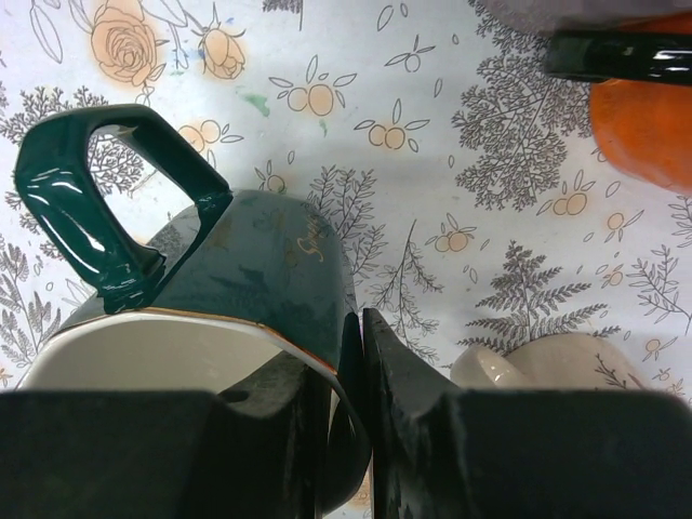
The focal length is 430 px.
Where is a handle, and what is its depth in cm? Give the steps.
Location: (595, 56)
Opposite edges: (617, 78), (619, 31)
Size in the image = sqrt((619 - 617)^2 + (78 - 31)^2) = 47 px
True size: about 1.4 cm
Depth = focal length * true size / size in the image = 430 * 1.4 / 47 = 12.8 cm
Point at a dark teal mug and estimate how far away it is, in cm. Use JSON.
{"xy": [241, 281], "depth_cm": 9.9}
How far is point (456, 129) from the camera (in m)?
0.190
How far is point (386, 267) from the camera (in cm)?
21.8
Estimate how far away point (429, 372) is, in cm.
8.8
